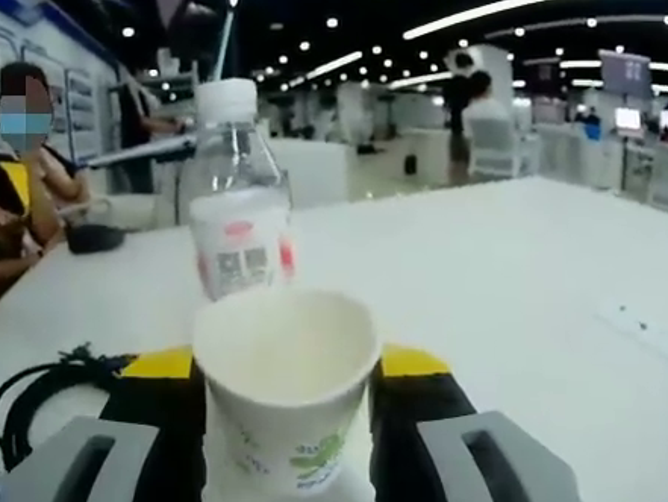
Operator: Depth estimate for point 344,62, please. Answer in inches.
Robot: From where the picture was taken, point 344,62 is about 170.0 in away.
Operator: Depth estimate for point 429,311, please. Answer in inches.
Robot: From where the picture was taken, point 429,311 is about 10.3 in away.
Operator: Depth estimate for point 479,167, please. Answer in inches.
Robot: From where the picture was taken, point 479,167 is about 104.5 in away.
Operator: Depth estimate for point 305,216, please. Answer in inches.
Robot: From where the picture was taken, point 305,216 is about 21.3 in away.
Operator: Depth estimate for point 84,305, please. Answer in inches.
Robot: From where the picture was taken, point 84,305 is about 9.9 in away.
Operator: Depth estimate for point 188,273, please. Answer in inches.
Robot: From where the picture was taken, point 188,273 is about 13.3 in away.
